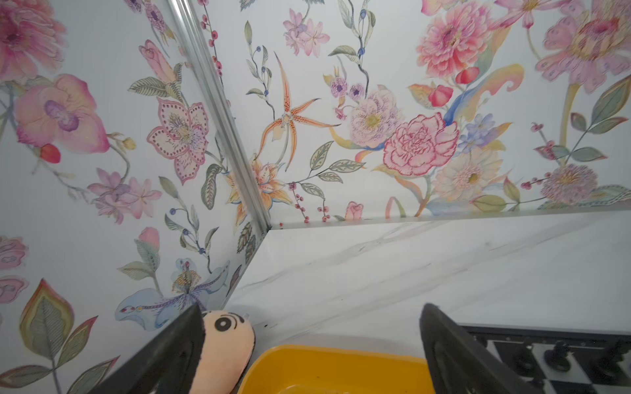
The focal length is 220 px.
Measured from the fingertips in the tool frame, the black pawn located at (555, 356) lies 27 cm to the right, 17 cm down and 8 cm forward.
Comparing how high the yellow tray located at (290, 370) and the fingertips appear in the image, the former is lower.
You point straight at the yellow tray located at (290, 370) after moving 3 cm to the left and 23 cm down.
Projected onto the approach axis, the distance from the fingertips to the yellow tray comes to 10 cm.
